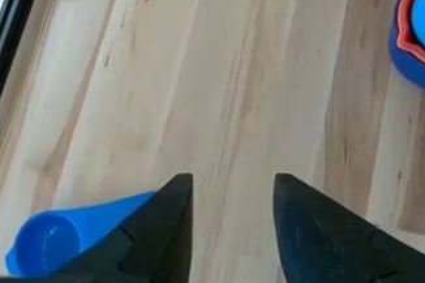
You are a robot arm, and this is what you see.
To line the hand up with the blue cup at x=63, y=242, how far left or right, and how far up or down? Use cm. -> 12.9 centimeters left and 16.6 centimeters down, then it's aligned.
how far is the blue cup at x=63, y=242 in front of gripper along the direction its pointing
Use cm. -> About 20.9 centimeters, forward only.
